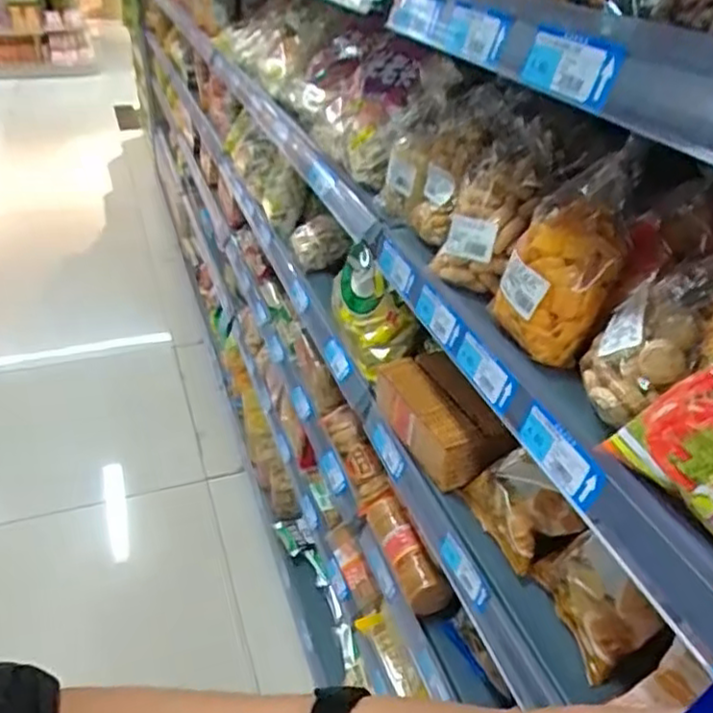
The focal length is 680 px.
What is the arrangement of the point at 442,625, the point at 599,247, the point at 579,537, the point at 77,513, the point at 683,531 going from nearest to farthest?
the point at 683,531 < the point at 599,247 < the point at 579,537 < the point at 442,625 < the point at 77,513

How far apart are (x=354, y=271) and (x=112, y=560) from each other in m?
1.507

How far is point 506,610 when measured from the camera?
2.410ft

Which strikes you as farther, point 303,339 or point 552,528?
point 303,339

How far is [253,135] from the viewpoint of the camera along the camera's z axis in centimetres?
160.8

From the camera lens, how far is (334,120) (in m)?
1.090

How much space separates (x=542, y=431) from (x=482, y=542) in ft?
0.925

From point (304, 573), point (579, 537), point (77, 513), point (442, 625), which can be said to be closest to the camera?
point (579, 537)

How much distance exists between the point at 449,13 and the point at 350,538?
1021mm

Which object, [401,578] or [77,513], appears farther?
[77,513]

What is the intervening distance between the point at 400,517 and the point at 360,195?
49.7 cm

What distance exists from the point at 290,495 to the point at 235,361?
1.997 feet

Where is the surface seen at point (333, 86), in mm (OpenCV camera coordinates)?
(-38, -454, 1146)

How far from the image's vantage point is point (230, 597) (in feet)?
6.989

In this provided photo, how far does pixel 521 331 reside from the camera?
1.985 feet

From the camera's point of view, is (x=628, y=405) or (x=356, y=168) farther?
(x=356, y=168)

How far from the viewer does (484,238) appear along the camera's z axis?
665 millimetres

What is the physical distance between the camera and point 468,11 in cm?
58.9

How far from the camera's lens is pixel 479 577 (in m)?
0.767

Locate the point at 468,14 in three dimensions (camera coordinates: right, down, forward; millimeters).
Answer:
(97, -297, 591)

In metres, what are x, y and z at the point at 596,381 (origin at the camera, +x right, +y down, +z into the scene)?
(0.190, 0.020, 0.541)

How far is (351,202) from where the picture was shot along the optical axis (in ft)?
3.254

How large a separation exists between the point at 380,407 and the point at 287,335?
588 millimetres
